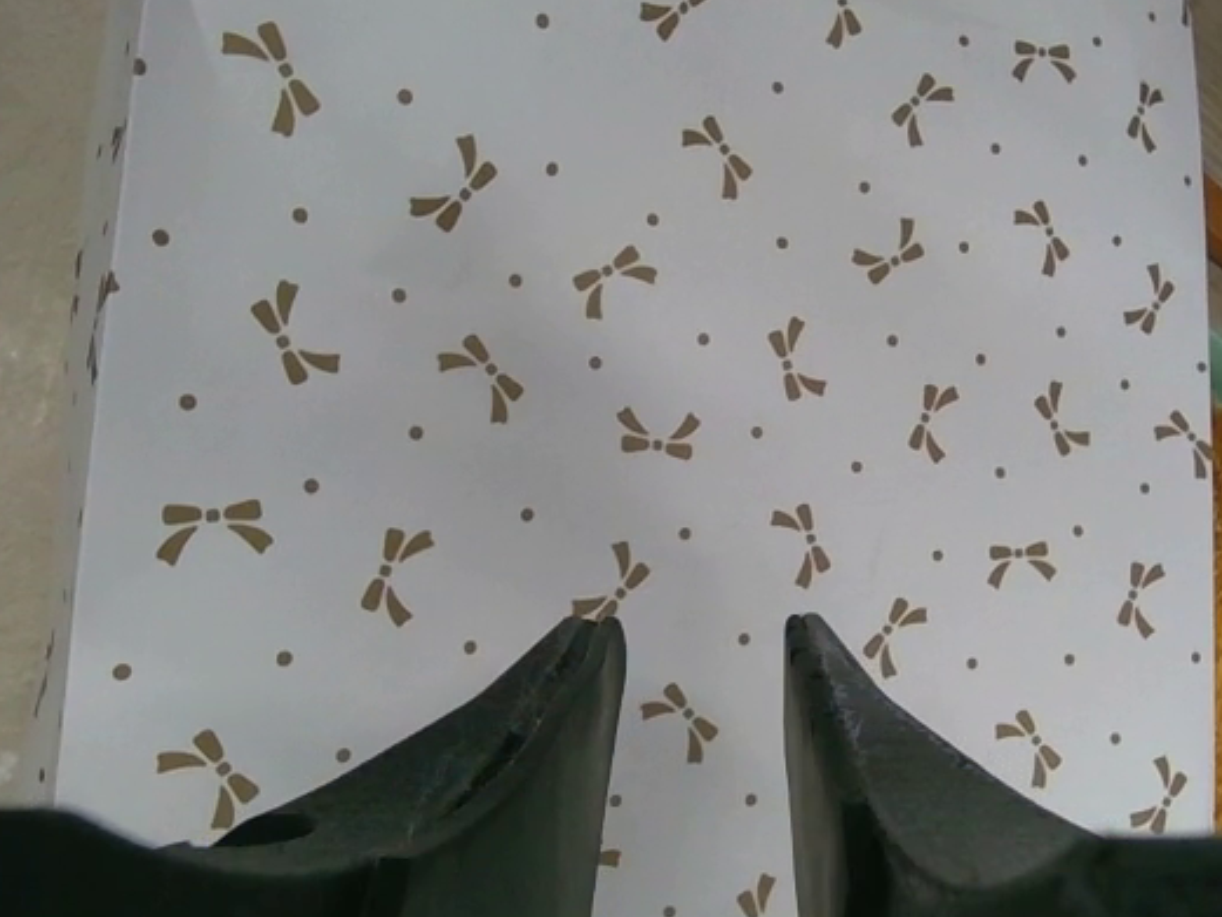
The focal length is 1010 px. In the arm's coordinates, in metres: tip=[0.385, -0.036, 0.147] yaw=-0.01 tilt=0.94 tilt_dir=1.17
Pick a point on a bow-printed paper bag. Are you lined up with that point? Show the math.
Bow-printed paper bag: pixel (641, 296)
Spot straight below the gripper: (570, 590)
Error right in the image ≈ 0.014 m
Error up in the image ≈ 0.059 m
Image right, in the arm's axes = (cos(yaw), sin(yaw)) = (cos(-0.01), sin(-0.01)) = (1.000, -0.010)
Image up, in the arm's axes = (-sin(yaw), cos(yaw)) = (0.010, 1.000)
Move = error right × image right + error up × image up = 0.014 × (1.000, -0.010) + 0.059 × (0.010, 1.000) = (0.015, 0.059) m
Goal = tip + move = (0.385, -0.036) + (0.015, 0.059) = (0.400, 0.023) m
Length of the move = √(0.015² + 0.059²) = 0.061 m
Lined up (within 0.02 m)? 0.061 ≥ 0.02, so no
